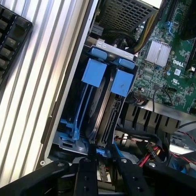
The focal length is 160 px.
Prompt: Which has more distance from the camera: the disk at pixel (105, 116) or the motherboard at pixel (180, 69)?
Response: Farther: the motherboard

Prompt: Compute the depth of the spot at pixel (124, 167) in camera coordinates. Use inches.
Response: 3.8 in, roughly.

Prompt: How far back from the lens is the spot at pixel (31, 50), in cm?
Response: I'd say 30.9 cm.

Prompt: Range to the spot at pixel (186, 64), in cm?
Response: Depth: 35.1 cm.

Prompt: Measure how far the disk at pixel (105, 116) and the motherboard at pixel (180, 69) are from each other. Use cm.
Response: I get 24.6 cm.

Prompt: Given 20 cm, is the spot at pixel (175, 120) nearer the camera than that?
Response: no

